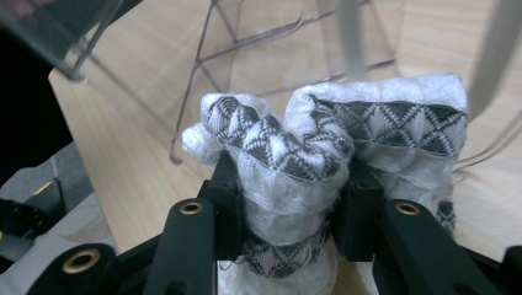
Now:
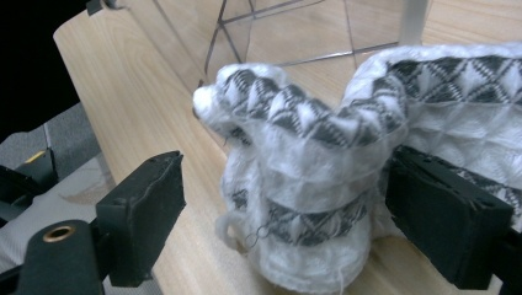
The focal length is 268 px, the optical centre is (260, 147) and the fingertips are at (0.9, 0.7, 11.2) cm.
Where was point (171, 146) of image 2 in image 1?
[160, 184]
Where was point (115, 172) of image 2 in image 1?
[107, 212]
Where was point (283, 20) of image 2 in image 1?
[265, 48]
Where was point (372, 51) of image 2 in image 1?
[350, 75]
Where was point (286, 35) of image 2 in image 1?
[268, 63]
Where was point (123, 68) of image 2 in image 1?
[114, 108]
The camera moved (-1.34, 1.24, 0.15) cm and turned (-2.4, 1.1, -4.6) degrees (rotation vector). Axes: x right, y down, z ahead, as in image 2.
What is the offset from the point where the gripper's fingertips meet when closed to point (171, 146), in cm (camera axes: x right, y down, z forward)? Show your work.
Same point in image 1: (160, 184)
Lens distortion: small
Corrected for the turn = (160, 184) rotated by (2.4, -1.1, 4.6) degrees = (152, 165)
Shift in x = 152 - 171 = -19 px
Pixels from centre = 152 - 260 = -108 px
Depth = (focal length · move right - pixels from centre · move ahead) / shift = (268 · (-1.34) - (-108) · 0.15) / (-19) = (-359.12 - (-16.2)) / (-19) = -342.92 / (-19) = 18.0 cm
Right of the camera = (x - centre x) · depth / focal length = (171 - 260) · 18.0 / 268 = -6.0 cm
Down from the camera = (y - centre y) · depth / focal length = (146 - 147) · 18.0 / 268 = -0.1 cm
Offset = (right, down, depth) - fingertips = (-6.0, -0.1, 18.0) - (0.9, 0.7, 11.2) = (-6.9, -0.8, 6.8) cm
Between the fingers? no
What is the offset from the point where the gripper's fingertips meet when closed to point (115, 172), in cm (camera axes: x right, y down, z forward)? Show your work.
Same point in image 1: (107, 212)
Lens distortion: small
Corrected for the turn = (107, 212) rotated by (2.4, -1.1, 4.6) degrees = (97, 188)
Shift in x = 97 - 115 = -18 px
Pixels from centre = 97 - 260 = -163 px
Depth = (focal length · move right - pixels from centre · move ahead) / shift = (268 · (-1.34) - (-163) · 0.15) / (-18) = (-359.12 - (-24.45)) / (-18) = -334.67 / (-18) = 18.6 cm
Right of the camera ≈ -10.2 cm
Down from the camera ≈ 1.8 cm
Offset = (right, down, depth) - fingertips = (-10.2, 1.8, 18.6) - (0.9, 0.7, 11.2) = (-11.1, 1.1, 7.4) cm
Between the fingers? no
